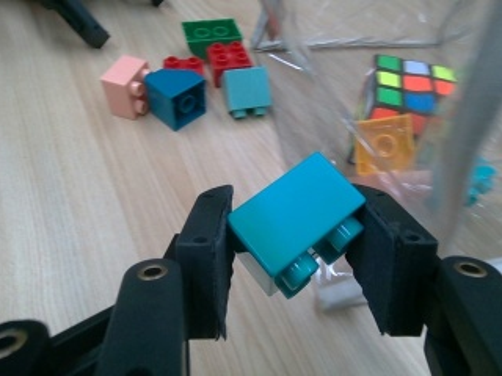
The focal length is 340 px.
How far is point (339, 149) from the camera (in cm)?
25.6
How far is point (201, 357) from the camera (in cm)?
16.6
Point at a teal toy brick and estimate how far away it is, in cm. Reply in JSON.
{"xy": [292, 215], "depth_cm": 8.7}
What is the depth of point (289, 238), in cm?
8.5
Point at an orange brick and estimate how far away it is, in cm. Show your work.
Pixel: (383, 143)
Opposite edges: (355, 148), (412, 141)
Span in pixels = √((412 - 355)² + (148 - 141)²) = 57 px
Real span ≈ 3.3 cm
Distance = focal length × real span / span in pixels = 340 × 3.3 / 57 = 19.7 cm
